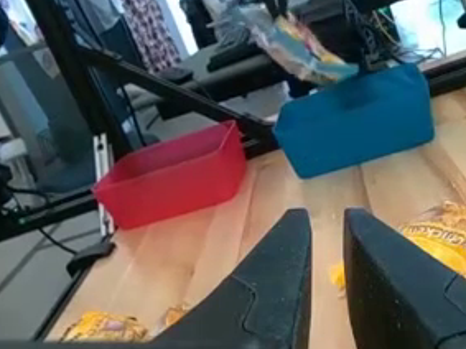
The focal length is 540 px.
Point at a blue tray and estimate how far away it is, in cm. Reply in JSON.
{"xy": [359, 122], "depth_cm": 59.9}
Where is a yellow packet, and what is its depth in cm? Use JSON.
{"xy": [99, 325], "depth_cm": 42.7}
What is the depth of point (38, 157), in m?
2.584
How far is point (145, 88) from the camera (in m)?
0.776
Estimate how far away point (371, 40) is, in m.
0.742
